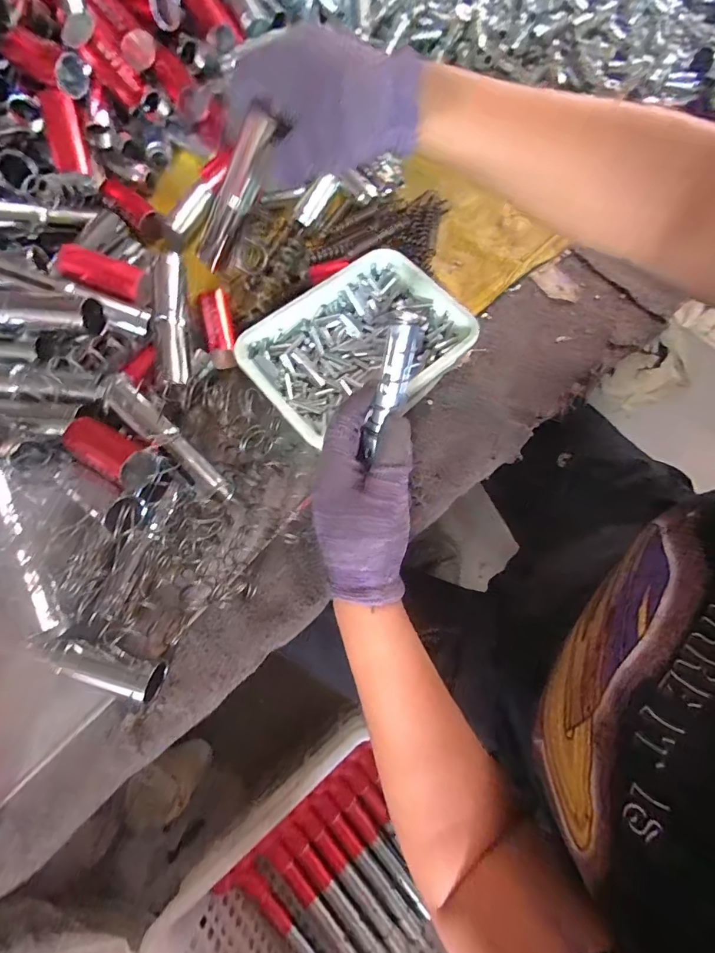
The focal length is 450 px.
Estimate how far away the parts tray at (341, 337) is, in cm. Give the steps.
Opposite edges: (273, 407), (450, 295)
Actual size ≈ 17.7 cm
Apparent size = sqrt((450 - 273)^2 + (407 - 295)^2) = 209 px
Depth = focal length * actual size / apparent size = 450 * 17.7 / 209 = 38.1 cm
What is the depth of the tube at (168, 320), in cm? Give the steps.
Opposite edges: (166, 252), (173, 386)
Actual size ≈ 10.7 cm
Apparent size = sqrt((173 - 166)^2 + (386 - 252)^2) = 134 px
Depth = focal length * actual size / apparent size = 450 * 10.7 / 134 = 35.9 cm
